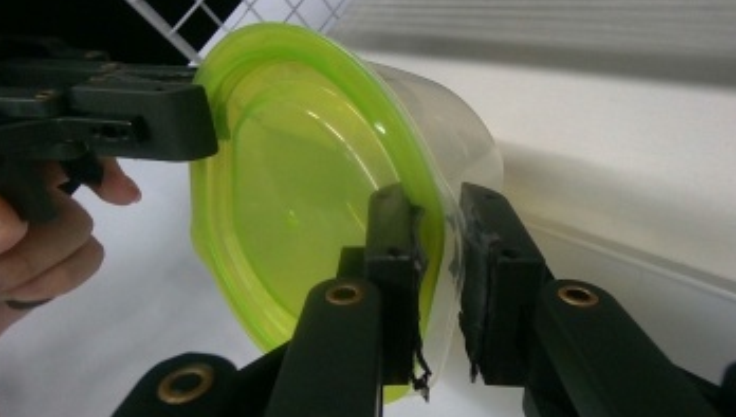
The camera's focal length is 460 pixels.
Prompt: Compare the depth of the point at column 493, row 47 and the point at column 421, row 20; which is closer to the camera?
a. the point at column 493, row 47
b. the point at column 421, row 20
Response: a

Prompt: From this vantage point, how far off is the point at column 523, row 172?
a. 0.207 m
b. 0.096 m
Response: a

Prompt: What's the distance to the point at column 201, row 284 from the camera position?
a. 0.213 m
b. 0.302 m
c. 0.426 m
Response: b

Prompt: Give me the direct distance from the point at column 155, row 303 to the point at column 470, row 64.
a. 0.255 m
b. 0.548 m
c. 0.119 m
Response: a

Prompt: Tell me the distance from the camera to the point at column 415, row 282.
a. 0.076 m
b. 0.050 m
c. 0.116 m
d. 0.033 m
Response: a

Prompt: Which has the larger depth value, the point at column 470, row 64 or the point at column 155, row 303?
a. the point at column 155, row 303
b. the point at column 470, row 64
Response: a

